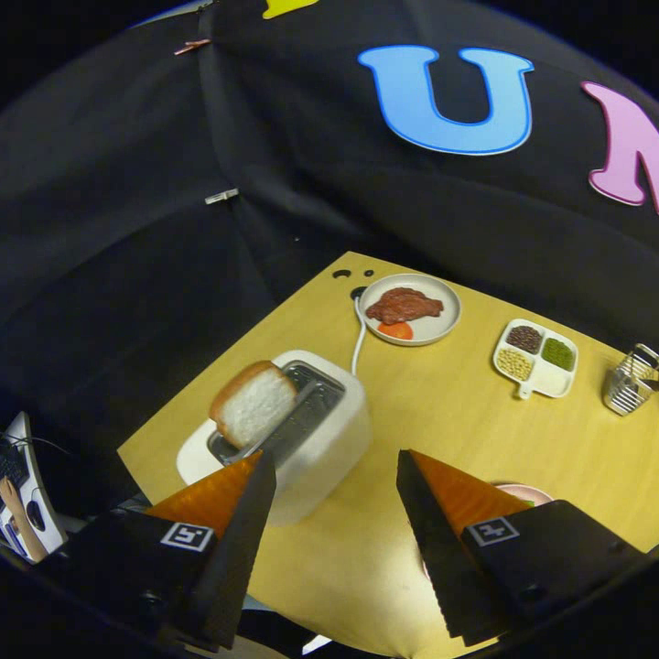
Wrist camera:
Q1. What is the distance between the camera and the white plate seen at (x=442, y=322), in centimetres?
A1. approximately 55.4 centimetres

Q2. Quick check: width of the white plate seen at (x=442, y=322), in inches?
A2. approximately 8.3 inches

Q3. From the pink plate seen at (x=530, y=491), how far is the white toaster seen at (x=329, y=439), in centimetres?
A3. approximately 29.0 centimetres

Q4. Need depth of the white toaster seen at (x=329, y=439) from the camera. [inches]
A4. approximately 10.5 inches

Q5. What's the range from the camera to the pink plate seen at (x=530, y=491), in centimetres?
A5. approximately 28.6 centimetres

